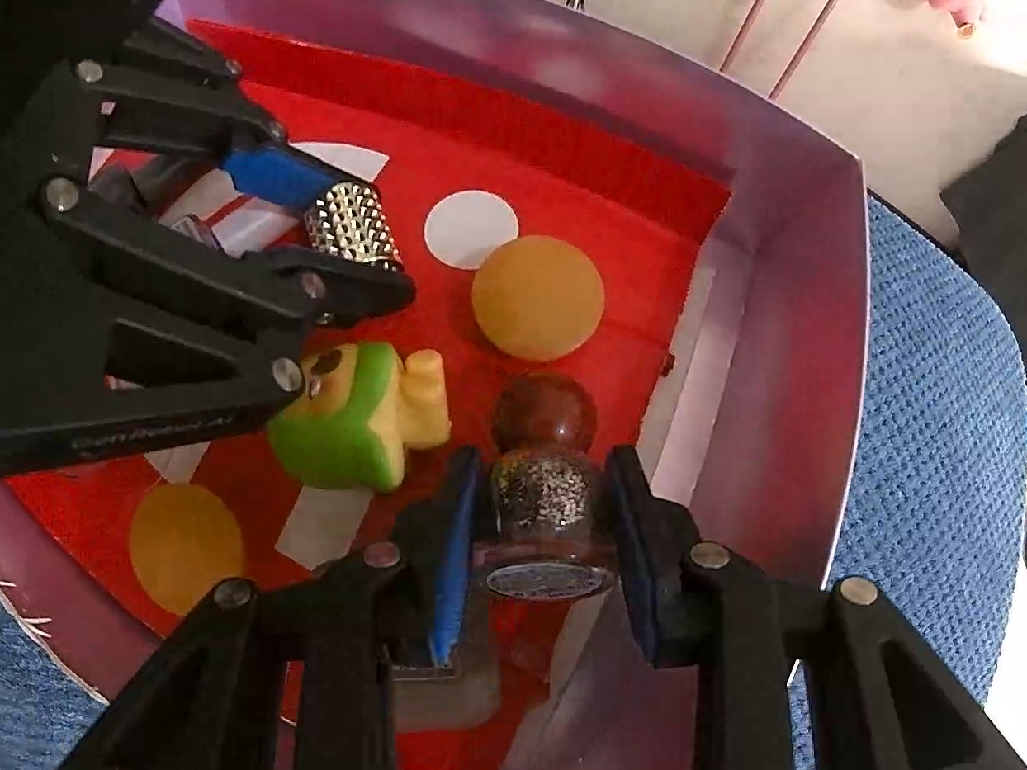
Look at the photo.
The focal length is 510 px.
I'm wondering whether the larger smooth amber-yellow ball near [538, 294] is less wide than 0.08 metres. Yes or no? yes
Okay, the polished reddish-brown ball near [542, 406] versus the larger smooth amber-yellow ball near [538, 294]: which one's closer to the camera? Comparing the polished reddish-brown ball near [542, 406] with the larger smooth amber-yellow ball near [538, 294], the nearer to the camera is the polished reddish-brown ball.
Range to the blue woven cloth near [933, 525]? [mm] The blue woven cloth near [933, 525] appears at a camera distance of 158 millimetres.
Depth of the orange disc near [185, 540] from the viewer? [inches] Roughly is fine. From where the picture was taken, the orange disc near [185, 540] is about 4 inches away.
